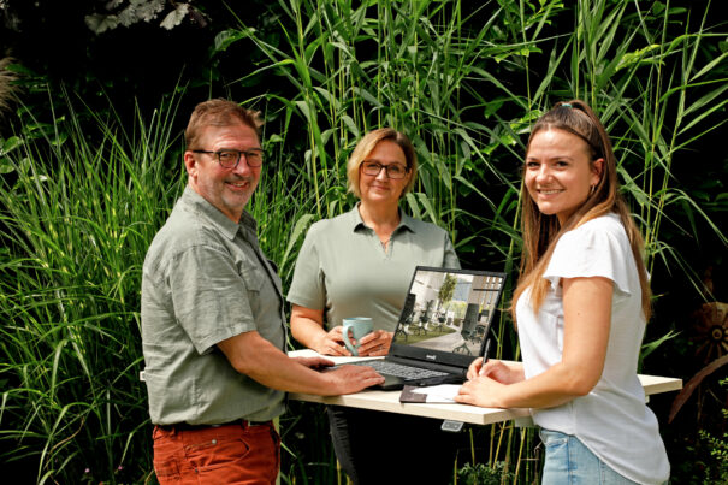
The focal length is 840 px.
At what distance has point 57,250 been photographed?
10.6 feet

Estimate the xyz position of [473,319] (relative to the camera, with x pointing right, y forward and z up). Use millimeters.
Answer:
(310, 2373, -218)

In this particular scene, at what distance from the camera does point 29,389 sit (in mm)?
3088

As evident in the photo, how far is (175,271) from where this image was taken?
2.02 meters

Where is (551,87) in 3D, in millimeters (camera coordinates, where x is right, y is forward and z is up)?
(916, 4094, 758)

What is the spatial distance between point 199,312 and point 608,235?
0.95 metres

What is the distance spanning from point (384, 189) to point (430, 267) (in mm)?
511

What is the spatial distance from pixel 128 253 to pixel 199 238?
1.41 m

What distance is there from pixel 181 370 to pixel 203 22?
9.38ft

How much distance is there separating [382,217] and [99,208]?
46.1 inches

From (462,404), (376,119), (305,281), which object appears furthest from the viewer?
(376,119)

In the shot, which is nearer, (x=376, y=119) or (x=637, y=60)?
(x=637, y=60)

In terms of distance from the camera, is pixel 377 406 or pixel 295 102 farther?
pixel 295 102

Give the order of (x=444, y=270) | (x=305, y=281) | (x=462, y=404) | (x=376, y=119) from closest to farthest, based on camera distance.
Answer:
(x=462, y=404) < (x=444, y=270) < (x=305, y=281) < (x=376, y=119)

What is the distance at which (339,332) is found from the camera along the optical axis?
2791 millimetres

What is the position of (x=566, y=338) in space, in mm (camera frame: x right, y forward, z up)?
(409, 1698, -195)

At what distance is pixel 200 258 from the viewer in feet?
6.61

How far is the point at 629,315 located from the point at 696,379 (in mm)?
1079

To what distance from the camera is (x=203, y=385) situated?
2.04 meters

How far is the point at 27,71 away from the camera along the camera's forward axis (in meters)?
4.77

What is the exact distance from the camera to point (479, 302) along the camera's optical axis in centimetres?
237

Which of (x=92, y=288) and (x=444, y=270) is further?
(x=92, y=288)

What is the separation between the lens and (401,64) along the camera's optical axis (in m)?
3.18
